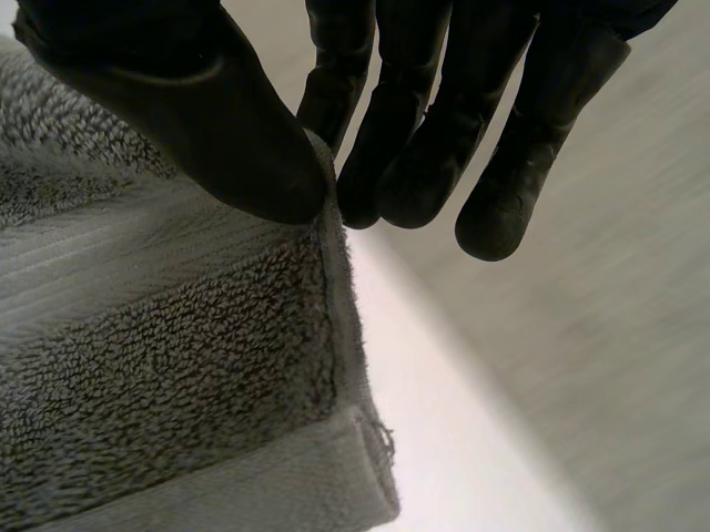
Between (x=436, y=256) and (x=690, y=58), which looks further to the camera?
(x=436, y=256)

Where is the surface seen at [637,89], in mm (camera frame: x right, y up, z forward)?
(332, 201, 502)

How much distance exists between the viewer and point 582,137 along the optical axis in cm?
53.4

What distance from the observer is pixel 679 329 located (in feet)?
1.65

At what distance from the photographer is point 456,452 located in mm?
487

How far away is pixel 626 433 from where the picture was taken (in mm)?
539

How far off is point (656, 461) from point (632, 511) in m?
0.07

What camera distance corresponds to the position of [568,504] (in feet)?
1.91

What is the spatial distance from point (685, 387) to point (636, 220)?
20.3 cm

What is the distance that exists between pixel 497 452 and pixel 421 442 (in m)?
0.16

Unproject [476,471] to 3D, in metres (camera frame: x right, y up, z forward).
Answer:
(0.141, -0.236, 0.489)

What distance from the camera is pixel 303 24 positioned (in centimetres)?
72.3

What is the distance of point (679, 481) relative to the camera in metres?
0.52

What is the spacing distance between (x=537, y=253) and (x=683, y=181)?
0.17 metres

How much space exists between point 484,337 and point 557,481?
0.700 ft

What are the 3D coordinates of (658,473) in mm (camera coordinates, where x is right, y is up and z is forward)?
(373, -257, 525)

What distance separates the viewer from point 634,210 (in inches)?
20.23

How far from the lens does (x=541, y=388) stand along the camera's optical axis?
1.920ft

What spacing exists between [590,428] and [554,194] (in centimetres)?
30.6
